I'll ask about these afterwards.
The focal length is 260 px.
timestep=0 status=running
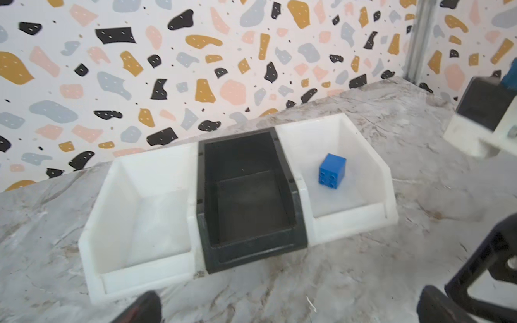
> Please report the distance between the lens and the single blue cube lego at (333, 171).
Maybe 38.4 cm.
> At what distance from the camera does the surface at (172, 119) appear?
The surface at (172, 119) sits about 57.0 cm away.
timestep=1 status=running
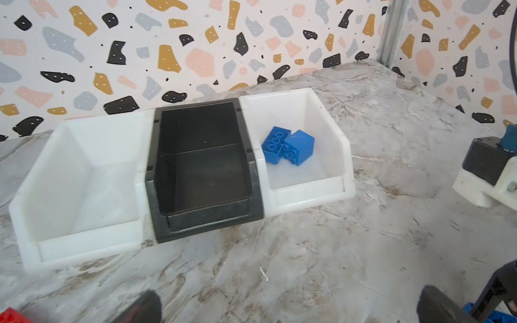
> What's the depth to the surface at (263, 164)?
30.7 cm from the camera.
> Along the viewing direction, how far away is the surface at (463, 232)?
I'd say 30.3 cm.
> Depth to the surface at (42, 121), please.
It's about 52.3 cm away.
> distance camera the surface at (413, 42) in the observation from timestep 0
64.3 cm, roughly.
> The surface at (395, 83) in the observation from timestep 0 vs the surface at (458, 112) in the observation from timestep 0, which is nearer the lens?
The surface at (458, 112) in the observation from timestep 0 is closer.
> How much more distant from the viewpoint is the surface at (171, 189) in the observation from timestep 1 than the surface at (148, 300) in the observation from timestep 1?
27.0 cm, approximately.
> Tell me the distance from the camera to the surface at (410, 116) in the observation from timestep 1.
About 48.2 cm.
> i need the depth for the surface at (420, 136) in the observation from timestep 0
About 47.1 cm from the camera.
